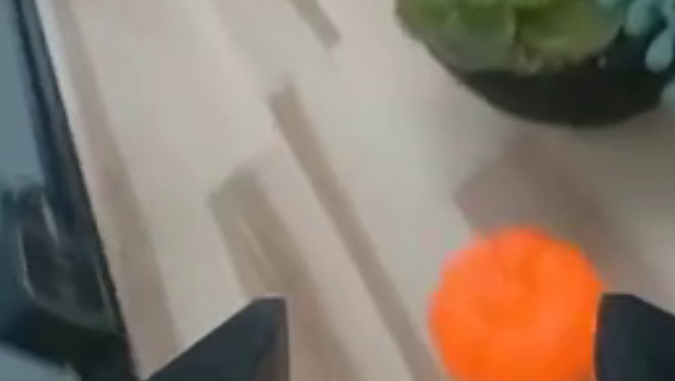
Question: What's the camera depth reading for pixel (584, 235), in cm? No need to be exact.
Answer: 28 cm

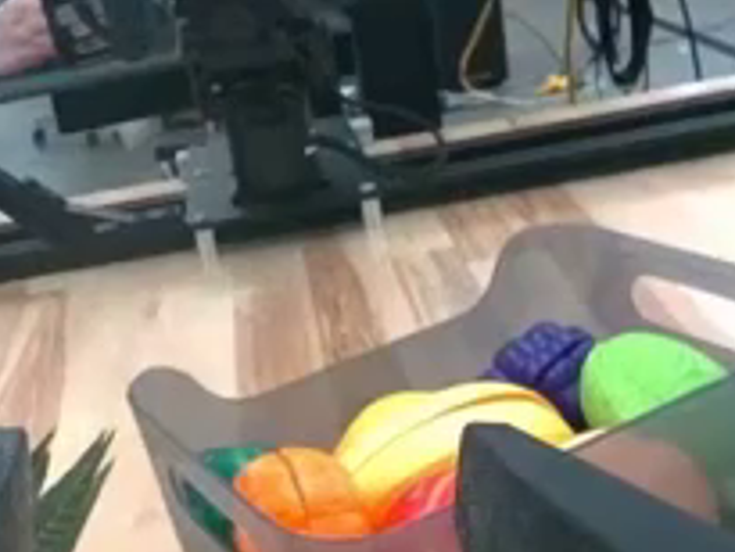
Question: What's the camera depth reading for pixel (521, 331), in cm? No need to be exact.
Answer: 47 cm

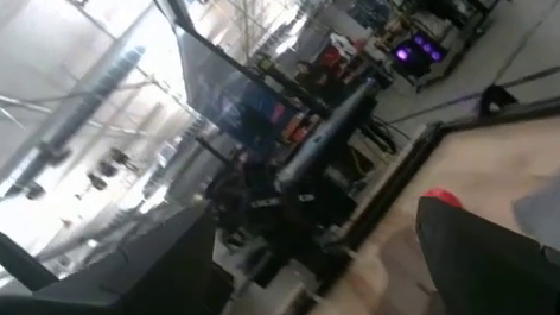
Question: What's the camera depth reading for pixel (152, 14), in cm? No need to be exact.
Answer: 376 cm

